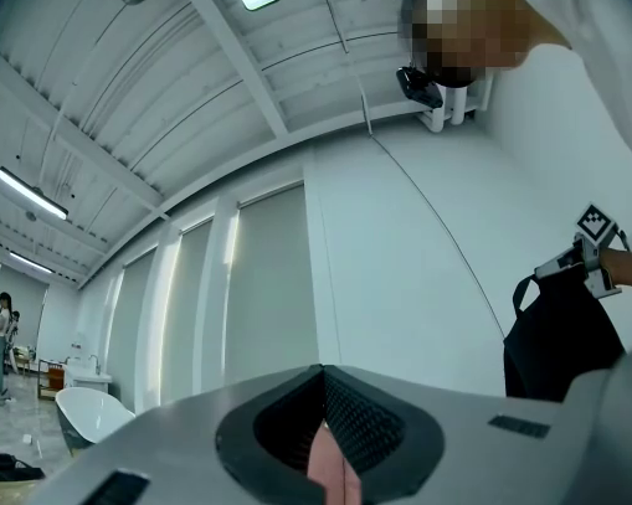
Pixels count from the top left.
Tell me the depth offset from the point at (217, 139) to the point at (174, 251). 0.41 meters
How far is the point at (171, 366) from where the picture was taken? 1.29 meters
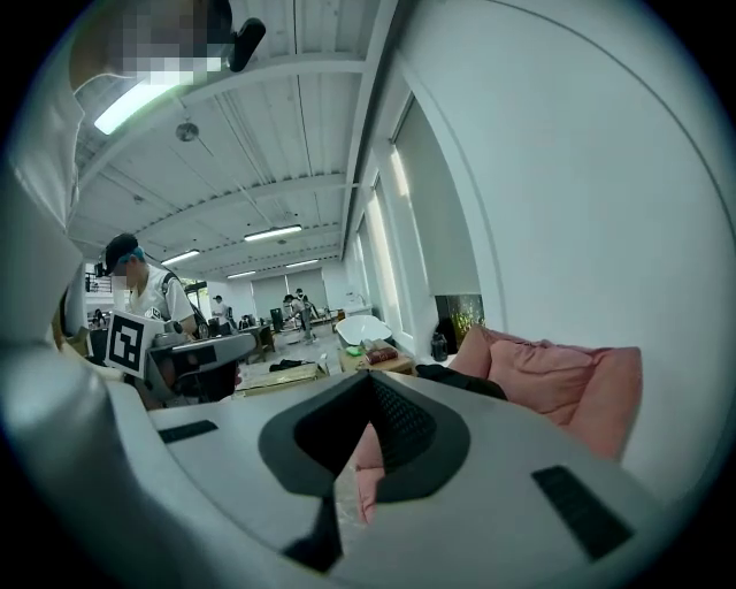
How far is the backpack at (460, 381) from where the picture was taken? 0.32 meters
